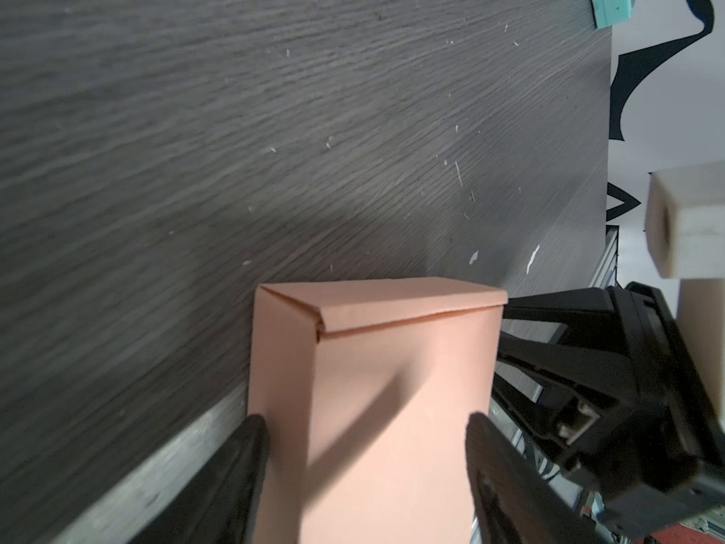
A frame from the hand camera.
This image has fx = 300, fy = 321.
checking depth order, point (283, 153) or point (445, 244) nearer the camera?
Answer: point (283, 153)
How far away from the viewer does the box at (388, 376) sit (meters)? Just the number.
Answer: 0.099
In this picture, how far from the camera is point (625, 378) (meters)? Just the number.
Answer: 0.132
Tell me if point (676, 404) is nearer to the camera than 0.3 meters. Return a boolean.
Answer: true
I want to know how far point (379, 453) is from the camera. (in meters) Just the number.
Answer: 0.102
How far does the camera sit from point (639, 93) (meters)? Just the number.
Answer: 0.422
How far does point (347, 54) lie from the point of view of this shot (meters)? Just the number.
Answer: 0.120
